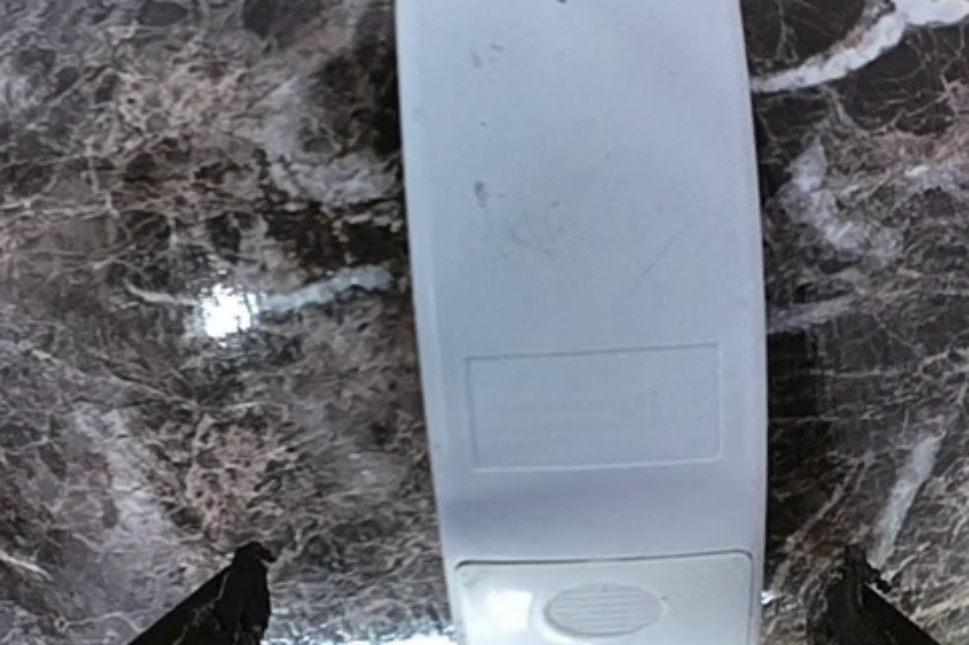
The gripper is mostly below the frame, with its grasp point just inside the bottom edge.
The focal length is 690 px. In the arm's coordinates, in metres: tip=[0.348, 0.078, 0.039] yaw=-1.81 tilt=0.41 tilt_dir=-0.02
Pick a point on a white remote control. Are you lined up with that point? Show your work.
White remote control: at (585, 303)
Going straight down, the gripper lands at: (543, 582)
Error right in the picture ≈ 0.006 m
Error up in the picture ≈ 0.046 m
Picture right, in the arm's axes = (cos(yaw), sin(yaw)) = (cos(-1.81), sin(-1.81)) = (-0.237, -0.972)
Picture up, in the arm's axes = (-sin(yaw), cos(yaw)) = (0.972, -0.237)
Move = error right * picture right + error up * picture up = 0.006 * (-0.237, -0.972) + 0.046 * (0.972, -0.237) = (0.043, -0.017) m
Target = tip + move = (0.348, 0.078) + (0.043, -0.017) = (0.391, 0.061) m
Length of the move = sqrt(0.043^2 + (-0.017)^2) = 0.046 m
Lined up (within 0.02 m)? 0.046 >= 0.02, so no
